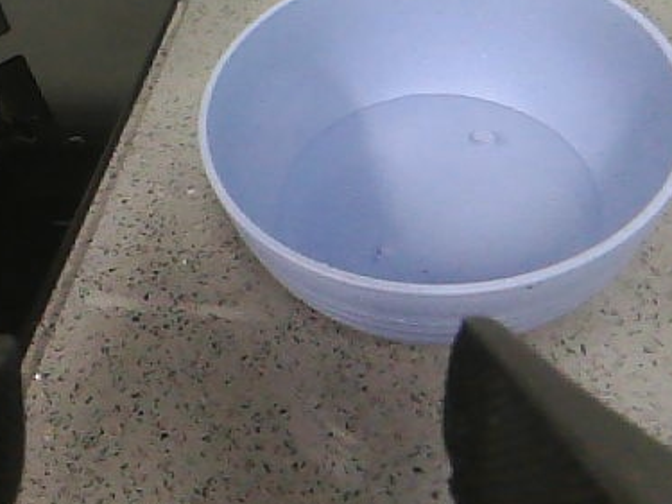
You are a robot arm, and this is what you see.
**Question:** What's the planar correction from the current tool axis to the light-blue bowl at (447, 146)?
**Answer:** 8.3 cm to the right / 4.5 cm down

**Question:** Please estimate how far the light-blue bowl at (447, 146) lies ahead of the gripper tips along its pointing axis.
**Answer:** 21.7 cm

